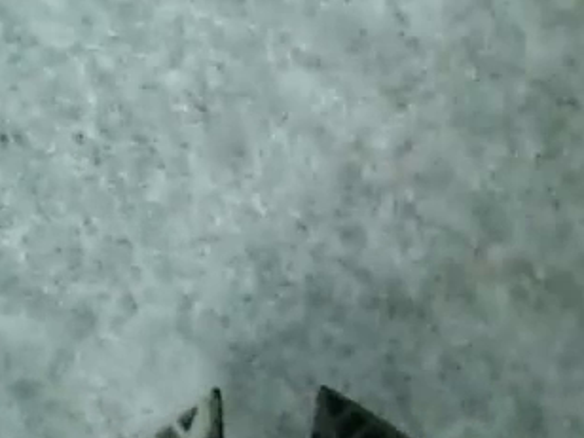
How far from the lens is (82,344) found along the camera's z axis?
0.132 metres

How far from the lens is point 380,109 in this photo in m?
0.132

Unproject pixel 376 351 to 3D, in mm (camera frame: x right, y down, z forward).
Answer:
(13, 21, 132)

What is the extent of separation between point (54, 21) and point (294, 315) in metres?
0.056

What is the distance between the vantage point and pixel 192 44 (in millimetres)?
131

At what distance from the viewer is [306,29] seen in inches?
5.17

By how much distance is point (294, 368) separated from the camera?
132 mm

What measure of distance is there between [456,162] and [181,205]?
0.042m

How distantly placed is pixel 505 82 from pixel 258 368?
5.8 centimetres

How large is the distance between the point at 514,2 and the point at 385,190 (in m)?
0.034

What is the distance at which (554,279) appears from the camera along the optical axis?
0.132 meters

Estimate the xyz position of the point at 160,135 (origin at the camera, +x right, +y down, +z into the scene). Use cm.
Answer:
(-2.0, -1.2, 13.2)

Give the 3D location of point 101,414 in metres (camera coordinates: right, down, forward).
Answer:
(-0.030, 0.030, 0.132)

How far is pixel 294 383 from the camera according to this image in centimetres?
13.2

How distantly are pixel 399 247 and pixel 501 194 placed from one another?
0.058ft

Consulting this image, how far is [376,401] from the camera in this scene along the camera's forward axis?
0.133 metres

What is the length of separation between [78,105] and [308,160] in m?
0.035

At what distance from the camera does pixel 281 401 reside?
0.132 meters
